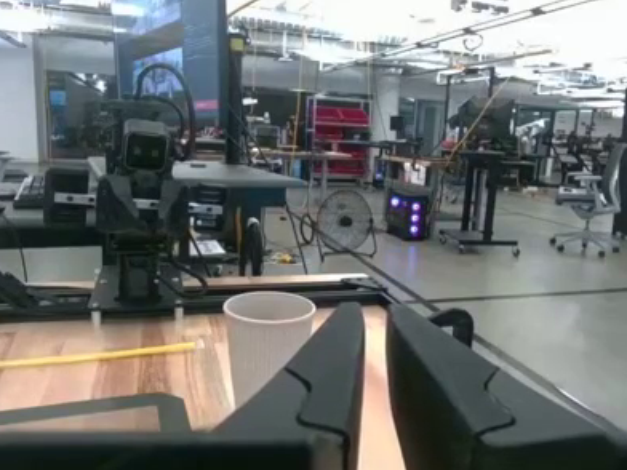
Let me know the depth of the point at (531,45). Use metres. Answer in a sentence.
That's 5.50 m.
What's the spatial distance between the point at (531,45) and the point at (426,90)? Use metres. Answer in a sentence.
It's about 1.20 m.
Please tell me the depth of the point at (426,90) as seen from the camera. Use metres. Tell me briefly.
About 5.70 m from the camera.
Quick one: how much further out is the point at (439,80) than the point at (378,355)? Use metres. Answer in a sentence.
I'd say 5.06 m.
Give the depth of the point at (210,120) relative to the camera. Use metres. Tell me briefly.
Somewhere near 1.03 m.
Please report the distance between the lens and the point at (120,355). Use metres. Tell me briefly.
0.59 m, roughly.
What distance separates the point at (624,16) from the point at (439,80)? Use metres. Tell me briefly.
~2.03 m
